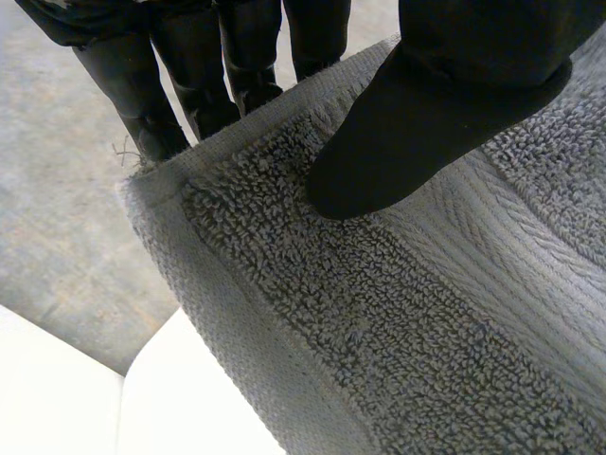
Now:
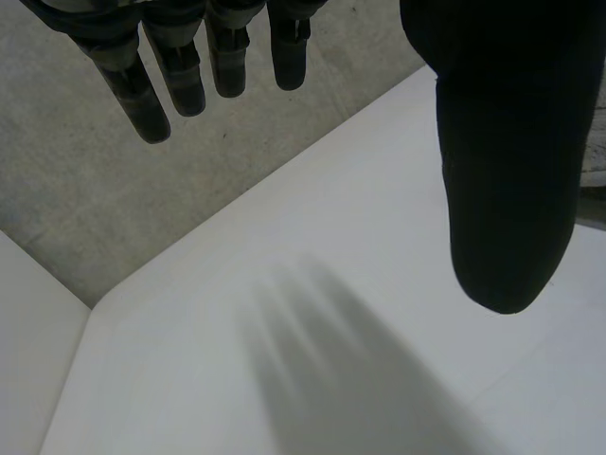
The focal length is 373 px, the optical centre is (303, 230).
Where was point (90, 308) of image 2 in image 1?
[123, 376]
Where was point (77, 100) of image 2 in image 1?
[69, 152]
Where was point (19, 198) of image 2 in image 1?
[25, 271]
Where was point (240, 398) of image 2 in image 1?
out of view
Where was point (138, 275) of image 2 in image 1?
[168, 328]
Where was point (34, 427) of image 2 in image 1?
out of view
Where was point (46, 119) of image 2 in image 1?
[40, 179]
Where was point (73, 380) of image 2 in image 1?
out of view
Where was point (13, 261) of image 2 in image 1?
[30, 342]
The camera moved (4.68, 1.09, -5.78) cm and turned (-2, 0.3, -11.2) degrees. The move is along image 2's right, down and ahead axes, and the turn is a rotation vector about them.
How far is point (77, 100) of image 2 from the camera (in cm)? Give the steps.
Same point in image 1: (69, 152)
Lens distortion: small
With the camera's turn undone = (69, 152) rotated by (2, -0.3, 11.2) degrees = (85, 93)
Shift in x = 85 − 77 = 8 px, too small to triangulate
Depth by eye ≈ 54.3 cm
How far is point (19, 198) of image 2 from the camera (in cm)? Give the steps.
Same point in image 1: (25, 271)
Lens distortion: small
With the camera's turn undone = (25, 271) rotated by (2, -0.3, 11.2) degrees = (21, 203)
Shift in y = 203 − 198 = 5 px, too small to triangulate
Depth by eye ≈ 55.7 cm
